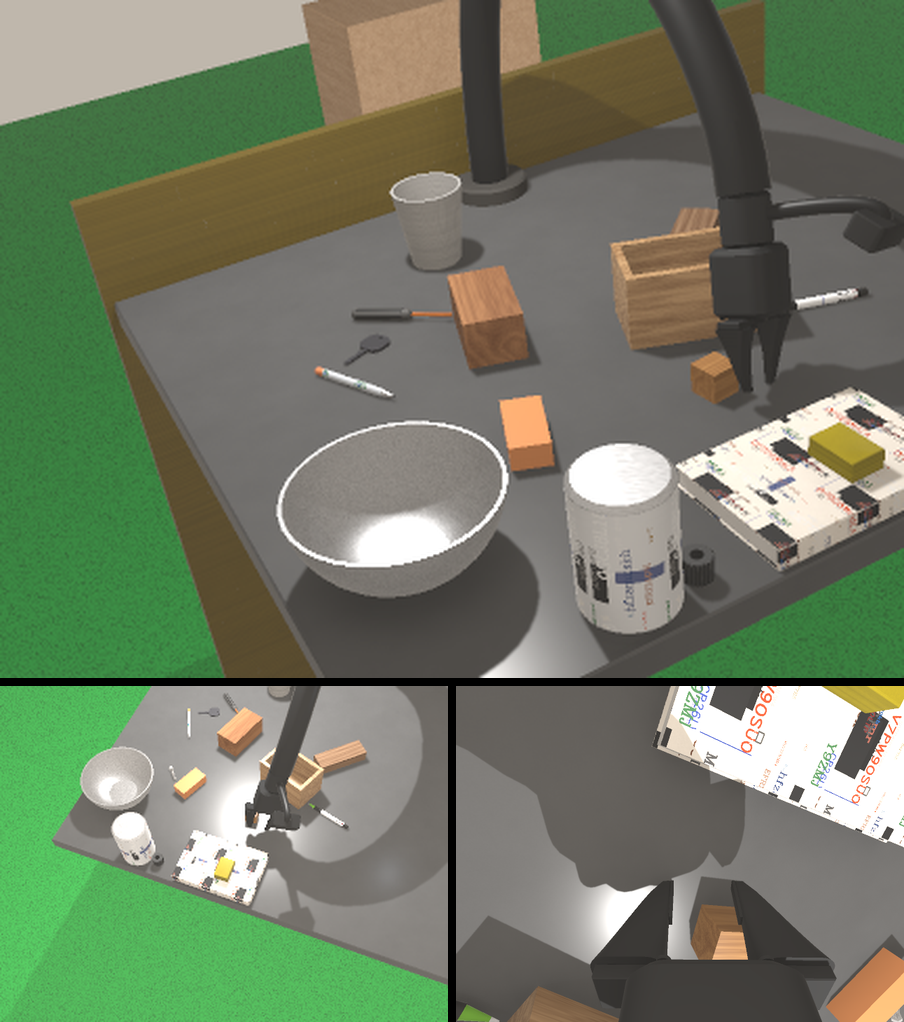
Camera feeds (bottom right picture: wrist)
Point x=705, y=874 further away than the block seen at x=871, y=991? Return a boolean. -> False
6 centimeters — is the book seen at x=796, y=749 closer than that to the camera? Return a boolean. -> False
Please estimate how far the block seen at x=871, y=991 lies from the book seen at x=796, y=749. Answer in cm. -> Approx. 21.3 centimeters.
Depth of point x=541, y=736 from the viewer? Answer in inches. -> Approx. 4.6 inches.
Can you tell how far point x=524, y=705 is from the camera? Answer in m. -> Approx. 0.111 meters.
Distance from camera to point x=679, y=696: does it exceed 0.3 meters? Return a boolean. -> False
